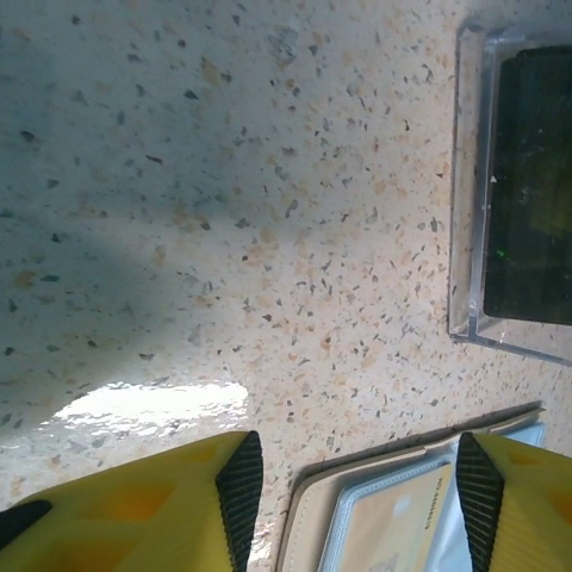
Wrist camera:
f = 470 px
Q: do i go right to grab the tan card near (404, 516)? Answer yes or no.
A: Yes
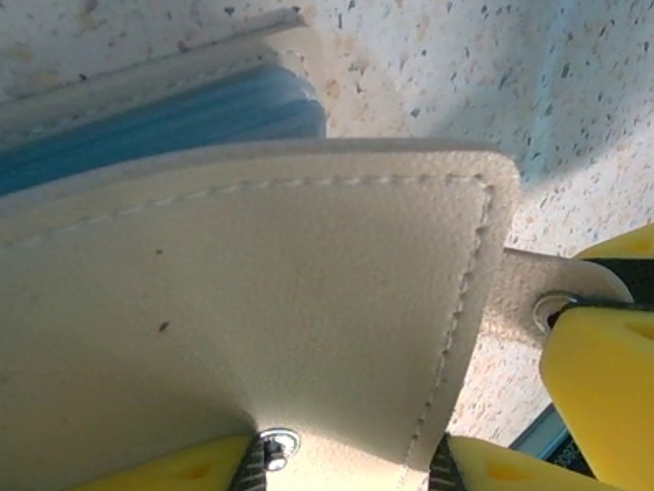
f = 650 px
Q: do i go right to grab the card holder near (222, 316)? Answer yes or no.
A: No
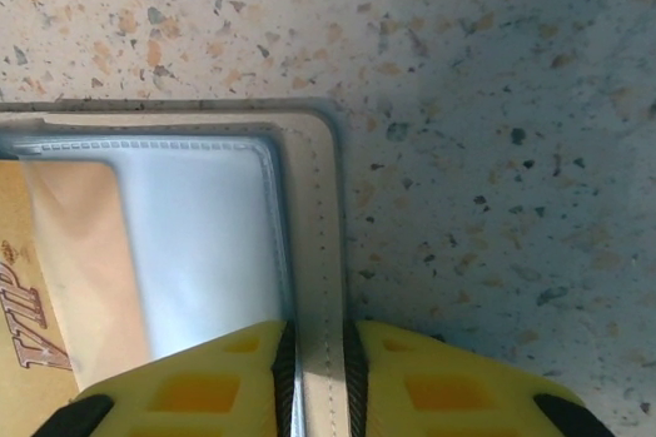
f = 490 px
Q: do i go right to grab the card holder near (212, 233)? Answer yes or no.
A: No
